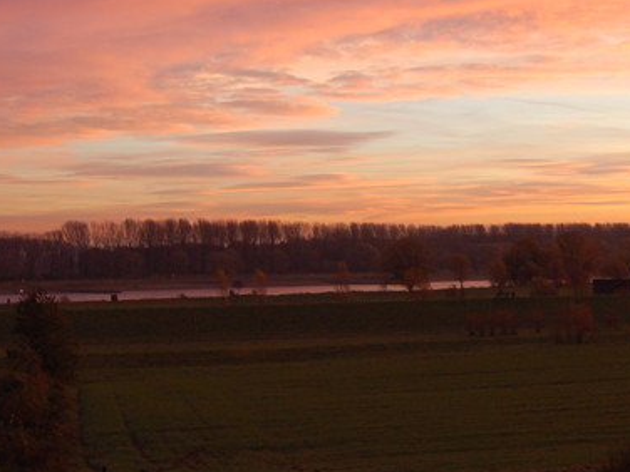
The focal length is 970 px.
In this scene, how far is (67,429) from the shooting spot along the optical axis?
3208cm

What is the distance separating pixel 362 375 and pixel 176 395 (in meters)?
9.15

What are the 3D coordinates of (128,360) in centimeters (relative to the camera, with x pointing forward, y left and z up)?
(6016, 1087, -726)

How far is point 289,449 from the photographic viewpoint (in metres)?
26.9

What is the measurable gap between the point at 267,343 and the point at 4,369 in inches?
956

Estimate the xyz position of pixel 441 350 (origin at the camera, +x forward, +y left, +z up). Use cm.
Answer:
(5857, -768, -681)

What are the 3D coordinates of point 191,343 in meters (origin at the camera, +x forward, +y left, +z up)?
(70.29, 8.38, -7.41)

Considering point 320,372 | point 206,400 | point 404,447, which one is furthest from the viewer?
point 320,372

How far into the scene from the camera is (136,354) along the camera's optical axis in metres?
63.9

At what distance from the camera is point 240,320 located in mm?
79136

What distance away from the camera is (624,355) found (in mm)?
48592

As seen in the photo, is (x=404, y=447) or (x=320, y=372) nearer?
(x=404, y=447)

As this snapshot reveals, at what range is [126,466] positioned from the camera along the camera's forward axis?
25.1m

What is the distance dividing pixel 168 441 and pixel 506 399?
42.1ft

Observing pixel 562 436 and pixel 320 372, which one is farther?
pixel 320 372

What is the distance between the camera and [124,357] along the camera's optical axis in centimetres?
6202

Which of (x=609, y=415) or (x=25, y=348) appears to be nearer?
(x=609, y=415)

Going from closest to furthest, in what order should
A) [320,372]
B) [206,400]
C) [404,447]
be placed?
[404,447]
[206,400]
[320,372]

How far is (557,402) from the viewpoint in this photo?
3391cm

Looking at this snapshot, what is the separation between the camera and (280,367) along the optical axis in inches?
2062

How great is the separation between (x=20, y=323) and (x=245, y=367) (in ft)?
45.9

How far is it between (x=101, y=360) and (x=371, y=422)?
105 ft

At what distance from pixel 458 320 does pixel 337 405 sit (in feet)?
145
